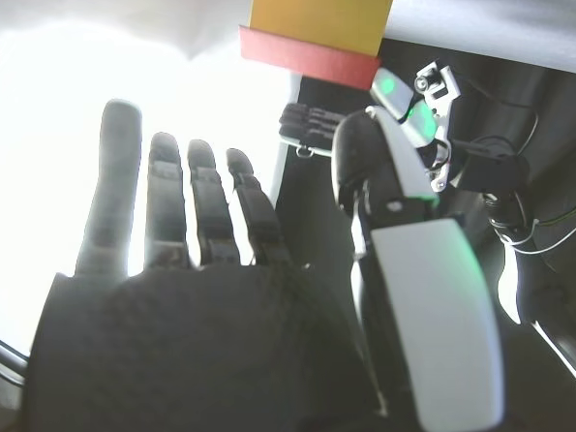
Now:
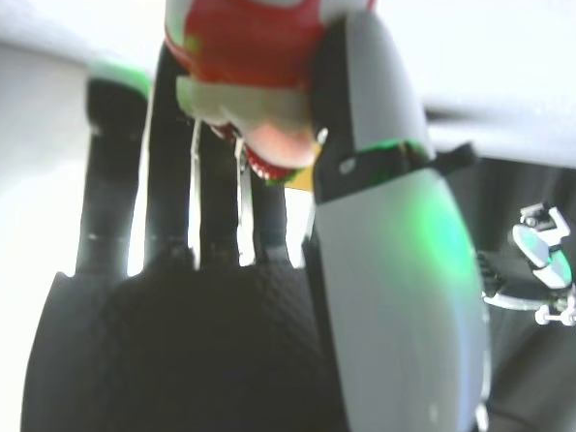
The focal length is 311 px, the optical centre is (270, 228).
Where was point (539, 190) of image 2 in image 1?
[522, 93]
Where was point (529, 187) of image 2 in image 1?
[512, 90]
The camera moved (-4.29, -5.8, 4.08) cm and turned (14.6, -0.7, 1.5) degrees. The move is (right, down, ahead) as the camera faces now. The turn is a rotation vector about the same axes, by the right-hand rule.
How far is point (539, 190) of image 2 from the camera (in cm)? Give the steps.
Match in image 1: (522, 93)
Lens distortion: too large to triangulate
Depth by eye ≈ 68.3 cm
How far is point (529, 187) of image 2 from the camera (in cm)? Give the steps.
Match in image 1: (512, 90)
Lens distortion: too large to triangulate
Depth by eye ≈ 69.7 cm
